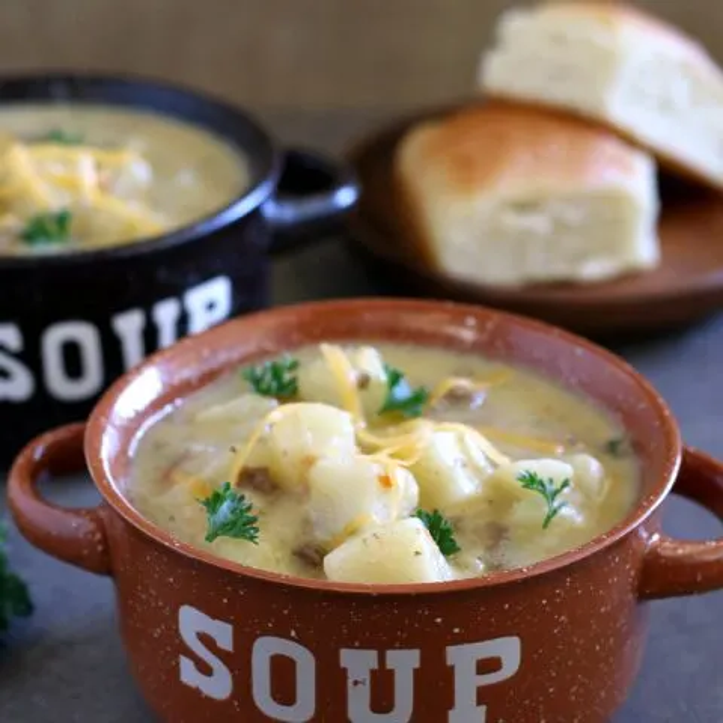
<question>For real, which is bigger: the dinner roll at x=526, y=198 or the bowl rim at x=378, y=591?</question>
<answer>bigger is the bowl rim</answer>
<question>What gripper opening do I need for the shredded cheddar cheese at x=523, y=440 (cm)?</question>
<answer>roughly 0.3 cm</answer>
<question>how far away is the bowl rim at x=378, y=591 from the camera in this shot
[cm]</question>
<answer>Estimated at 37.4 cm.</answer>
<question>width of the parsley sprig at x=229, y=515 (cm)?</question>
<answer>It's about 1.1 cm across.</answer>
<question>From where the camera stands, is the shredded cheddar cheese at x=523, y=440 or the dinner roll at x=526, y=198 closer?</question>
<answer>It looks like the shredded cheddar cheese is nearer.</answer>
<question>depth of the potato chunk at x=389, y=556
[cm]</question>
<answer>About 38.5 cm from the camera.</answer>
